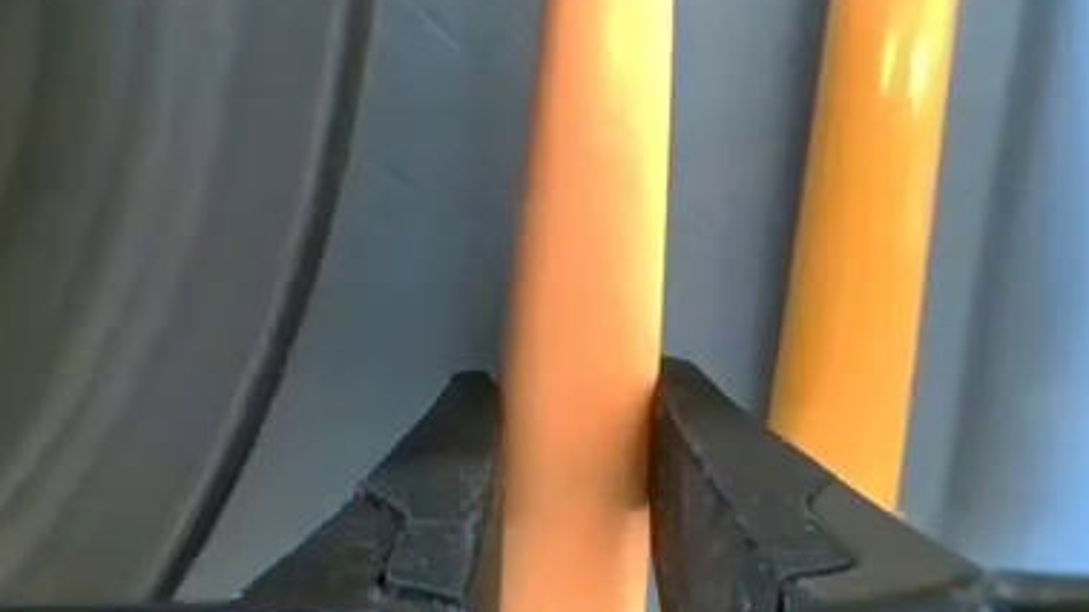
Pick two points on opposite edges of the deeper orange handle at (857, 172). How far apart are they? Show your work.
Actual size ≈ 1.5 cm
Edges: (809, 166), (935, 182)
Size in the image = √((935 − 809)² + (182 − 166)²) = 127 px
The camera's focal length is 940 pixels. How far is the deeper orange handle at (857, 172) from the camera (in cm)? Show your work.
Depth = focal length × actual size / size in the image = 940 × 1.5 / 127 = 11.1 cm
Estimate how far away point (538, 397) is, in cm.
9.6
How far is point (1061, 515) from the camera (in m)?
0.12
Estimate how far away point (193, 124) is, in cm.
10.5
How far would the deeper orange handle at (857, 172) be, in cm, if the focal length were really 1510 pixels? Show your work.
Depth = focal length × actual size / size in the image = 1510 × 1.5 / 127 = 17.8 cm
